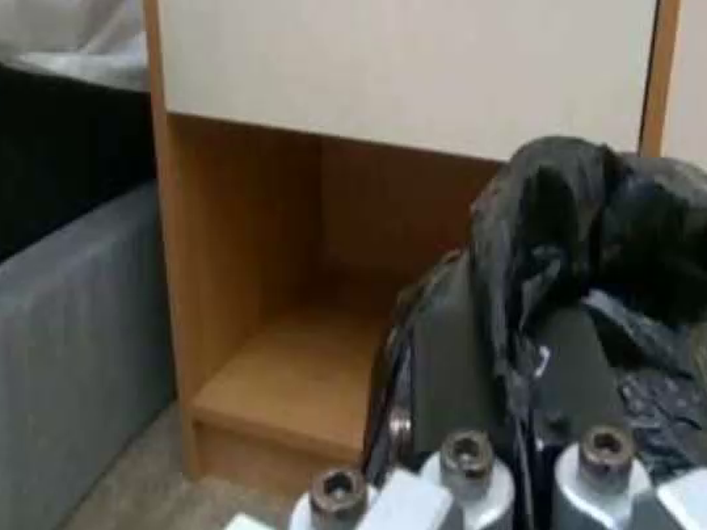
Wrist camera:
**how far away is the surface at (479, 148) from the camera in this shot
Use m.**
I'd estimate 0.45m.

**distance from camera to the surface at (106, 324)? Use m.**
Estimated at 0.62m.

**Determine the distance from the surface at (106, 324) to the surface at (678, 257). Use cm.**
About 56cm, straight-line.

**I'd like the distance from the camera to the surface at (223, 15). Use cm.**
It's about 50cm away.

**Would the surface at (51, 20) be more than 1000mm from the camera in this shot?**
Nope

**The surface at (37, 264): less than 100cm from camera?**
Yep

